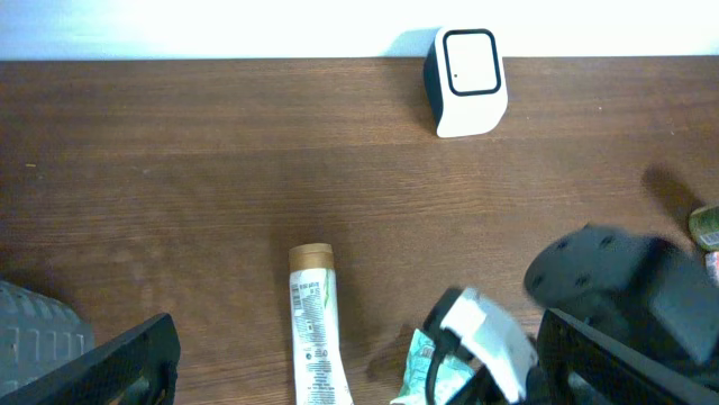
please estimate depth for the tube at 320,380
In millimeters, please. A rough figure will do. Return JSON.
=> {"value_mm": 348}
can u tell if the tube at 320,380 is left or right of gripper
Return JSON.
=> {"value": "left"}
